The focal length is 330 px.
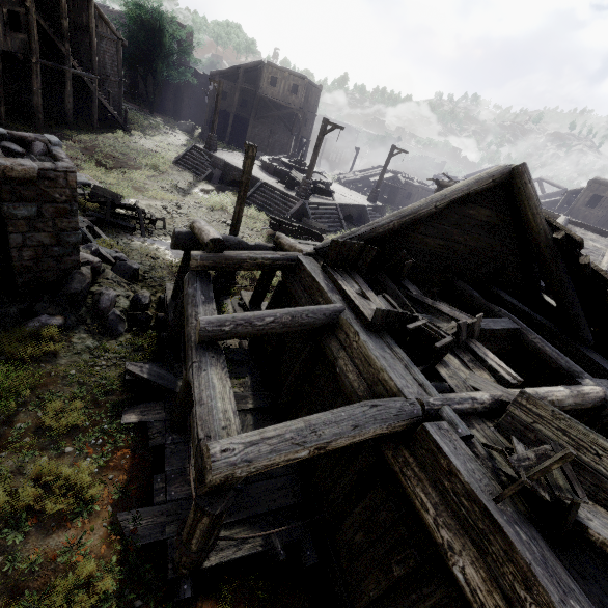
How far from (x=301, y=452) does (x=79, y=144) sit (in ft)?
91.0

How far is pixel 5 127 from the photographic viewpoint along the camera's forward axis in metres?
20.5

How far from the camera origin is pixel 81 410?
19.9 feet

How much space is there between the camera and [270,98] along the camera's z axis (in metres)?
36.3

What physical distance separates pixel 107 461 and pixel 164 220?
11.4m

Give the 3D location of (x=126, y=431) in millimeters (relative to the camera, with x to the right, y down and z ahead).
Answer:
(-3265, 2337, 6080)

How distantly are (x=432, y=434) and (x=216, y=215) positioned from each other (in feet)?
56.9

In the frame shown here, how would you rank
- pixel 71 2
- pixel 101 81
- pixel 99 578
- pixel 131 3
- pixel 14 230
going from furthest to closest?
pixel 131 3
pixel 101 81
pixel 71 2
pixel 14 230
pixel 99 578

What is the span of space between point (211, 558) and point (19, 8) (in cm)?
2950

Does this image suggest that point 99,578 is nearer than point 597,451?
No

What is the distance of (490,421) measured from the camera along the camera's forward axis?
14.8ft

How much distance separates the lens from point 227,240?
914 centimetres

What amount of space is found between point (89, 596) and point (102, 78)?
118ft

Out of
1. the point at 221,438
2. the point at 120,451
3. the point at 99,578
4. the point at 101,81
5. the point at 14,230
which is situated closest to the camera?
the point at 221,438

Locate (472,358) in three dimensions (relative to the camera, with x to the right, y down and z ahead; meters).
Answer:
(3.08, 1.00, 6.03)

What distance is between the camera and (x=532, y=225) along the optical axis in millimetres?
8122

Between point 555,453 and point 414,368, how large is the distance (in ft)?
6.13

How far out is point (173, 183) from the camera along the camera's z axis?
21.2 m

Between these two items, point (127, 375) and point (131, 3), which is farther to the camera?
point (131, 3)

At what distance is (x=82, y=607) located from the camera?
153 inches

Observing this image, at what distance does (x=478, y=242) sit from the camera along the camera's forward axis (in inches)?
370

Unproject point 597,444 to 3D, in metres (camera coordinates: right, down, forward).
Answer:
(3.33, 1.60, 3.74)

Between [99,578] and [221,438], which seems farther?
[99,578]
